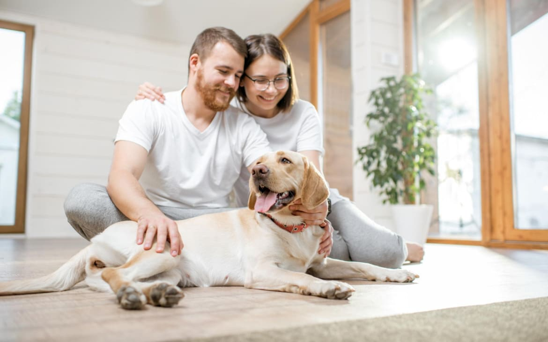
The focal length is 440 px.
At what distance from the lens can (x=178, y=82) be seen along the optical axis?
6.71 m

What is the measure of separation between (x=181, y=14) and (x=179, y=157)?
14.6 feet

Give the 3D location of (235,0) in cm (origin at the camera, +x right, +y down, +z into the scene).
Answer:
(-51, -230, 589)

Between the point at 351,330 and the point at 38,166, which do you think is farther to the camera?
the point at 38,166

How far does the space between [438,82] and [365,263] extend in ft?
11.2

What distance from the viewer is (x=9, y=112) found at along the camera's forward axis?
18.4 ft

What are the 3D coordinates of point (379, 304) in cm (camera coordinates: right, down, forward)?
(33, 42, 136)

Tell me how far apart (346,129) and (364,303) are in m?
4.20

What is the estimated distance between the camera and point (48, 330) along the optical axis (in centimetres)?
102

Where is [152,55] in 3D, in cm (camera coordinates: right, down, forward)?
(-181, -172, 652)

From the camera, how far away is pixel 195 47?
96.1 inches

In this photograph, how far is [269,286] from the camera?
162 cm

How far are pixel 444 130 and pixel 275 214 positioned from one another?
3.63 metres

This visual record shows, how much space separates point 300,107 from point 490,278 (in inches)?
54.4

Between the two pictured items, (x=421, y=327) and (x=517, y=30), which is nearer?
(x=421, y=327)

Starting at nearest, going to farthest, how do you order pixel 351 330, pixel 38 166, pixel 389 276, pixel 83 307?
pixel 351 330, pixel 83 307, pixel 389 276, pixel 38 166

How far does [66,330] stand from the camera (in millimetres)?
1020

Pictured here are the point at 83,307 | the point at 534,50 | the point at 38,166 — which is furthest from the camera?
the point at 38,166

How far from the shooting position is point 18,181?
222 inches

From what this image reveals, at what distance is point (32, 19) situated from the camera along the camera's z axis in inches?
225

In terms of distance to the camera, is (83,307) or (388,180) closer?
(83,307)

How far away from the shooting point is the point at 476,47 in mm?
4578

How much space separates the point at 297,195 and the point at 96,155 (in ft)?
16.5
